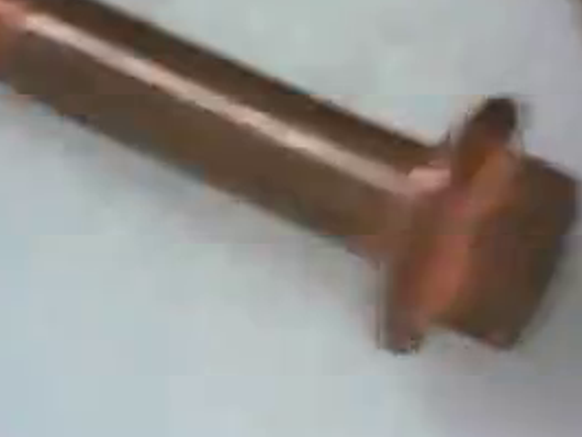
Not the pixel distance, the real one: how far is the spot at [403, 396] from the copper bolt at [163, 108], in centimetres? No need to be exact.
8 cm

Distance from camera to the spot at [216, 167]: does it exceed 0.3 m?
No

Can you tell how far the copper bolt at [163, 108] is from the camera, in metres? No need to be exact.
0.14 m

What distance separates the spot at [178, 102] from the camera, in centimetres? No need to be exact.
14 cm

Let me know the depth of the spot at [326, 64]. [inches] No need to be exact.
7 in

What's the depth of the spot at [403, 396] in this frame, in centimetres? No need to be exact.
20 cm

